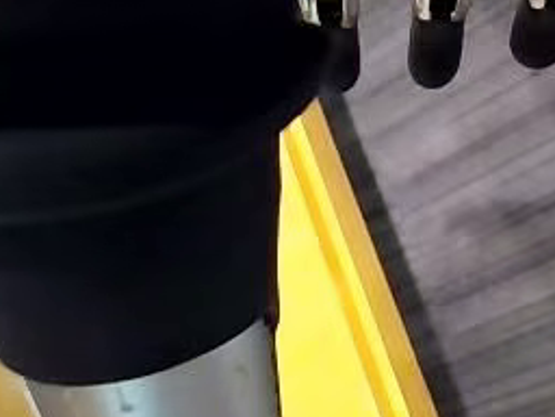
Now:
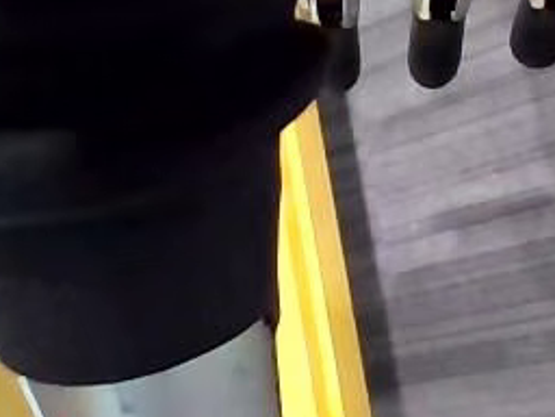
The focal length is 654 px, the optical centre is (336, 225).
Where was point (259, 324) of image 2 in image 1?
on the gripper
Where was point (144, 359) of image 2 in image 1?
on the gripper
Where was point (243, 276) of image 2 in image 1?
on the gripper
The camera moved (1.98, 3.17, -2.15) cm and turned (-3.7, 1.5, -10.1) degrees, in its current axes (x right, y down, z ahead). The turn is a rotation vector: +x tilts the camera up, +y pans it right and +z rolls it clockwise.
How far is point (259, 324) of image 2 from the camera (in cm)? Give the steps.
Same point in image 1: it moves with the camera, so can't triangulate
Depth by eye ≈ 6.7 cm
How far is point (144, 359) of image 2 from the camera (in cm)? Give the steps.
Same point in image 1: it moves with the camera, so can't triangulate
Depth by eye ≈ 5.7 cm
